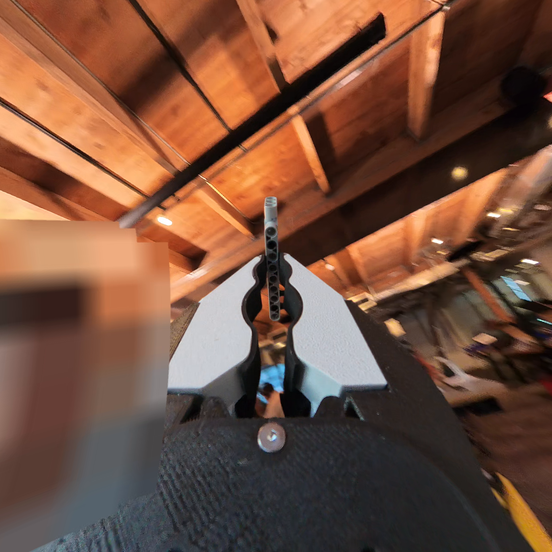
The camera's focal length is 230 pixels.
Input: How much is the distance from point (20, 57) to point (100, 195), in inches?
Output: 46.4 in
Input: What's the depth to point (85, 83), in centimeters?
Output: 163.8 cm
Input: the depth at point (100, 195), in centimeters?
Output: 256.5 cm
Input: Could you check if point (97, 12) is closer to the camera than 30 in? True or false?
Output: false
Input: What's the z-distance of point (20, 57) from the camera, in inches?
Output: 61.8 in
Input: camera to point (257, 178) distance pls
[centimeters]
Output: 293.0 cm
